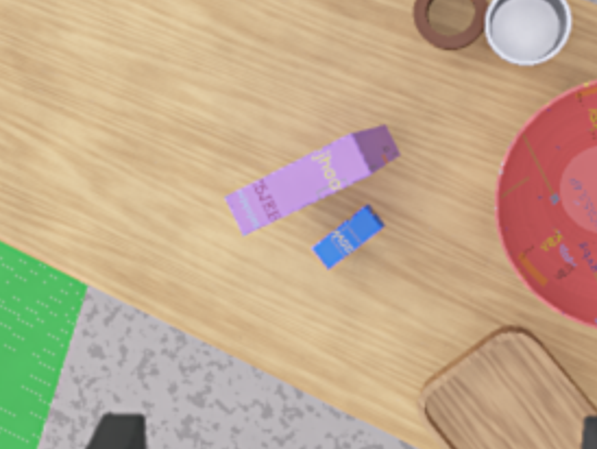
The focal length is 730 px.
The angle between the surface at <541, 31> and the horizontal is 0°.
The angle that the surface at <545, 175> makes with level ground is 44°.
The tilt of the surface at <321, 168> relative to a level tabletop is 0°.
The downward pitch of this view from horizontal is 72°.
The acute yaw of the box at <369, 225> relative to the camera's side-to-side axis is 39°.
